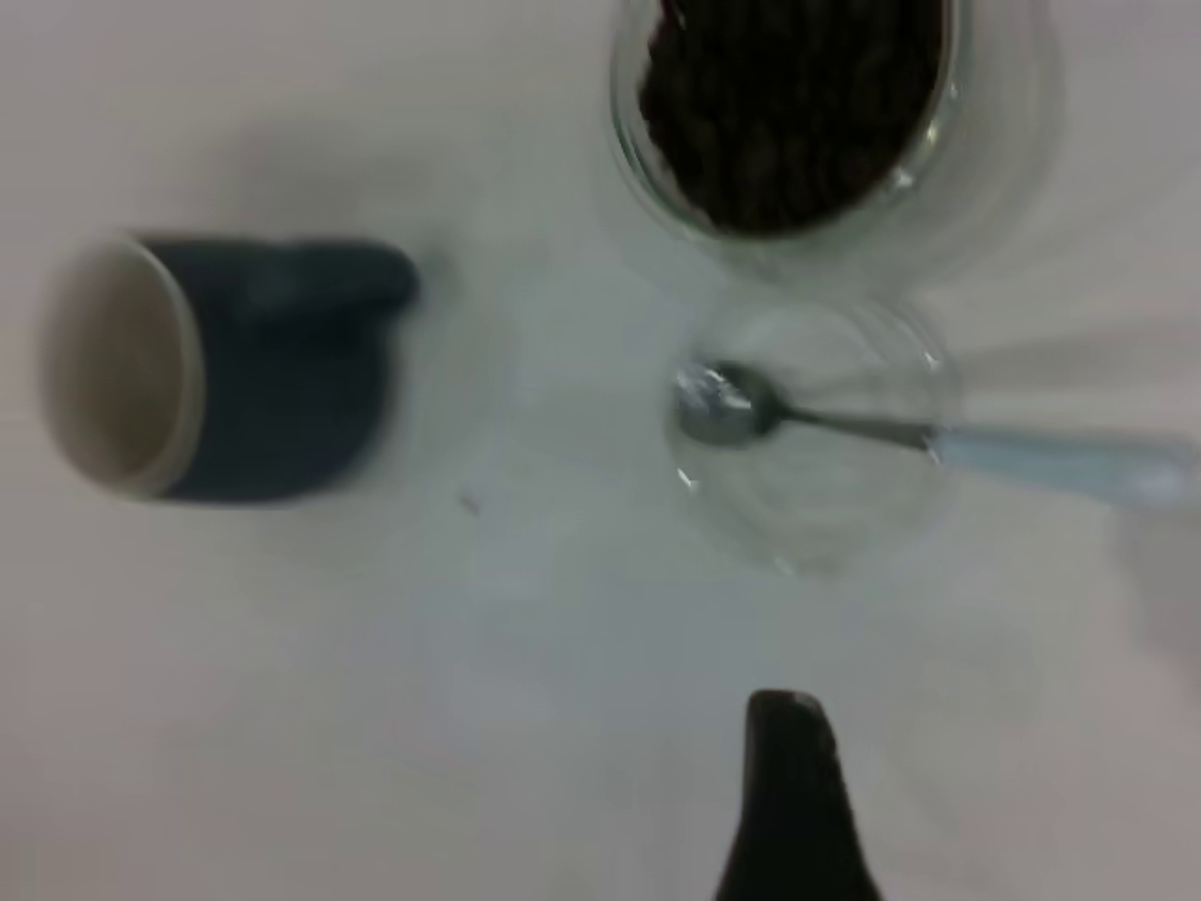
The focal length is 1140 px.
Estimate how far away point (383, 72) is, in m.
0.41
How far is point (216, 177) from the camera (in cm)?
46.1
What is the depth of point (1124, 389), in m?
0.30
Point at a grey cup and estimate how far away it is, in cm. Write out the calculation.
Pixel: (205, 366)
Endpoints: (225, 504), (232, 239)
Apparent size = √((232 - 225)² + (504 - 239)²) = 265 px
Physical size ≈ 8.6 cm
Depth = focal length · physical size / apparent size = 1140 · 8.6 / 265 = 37.0 cm
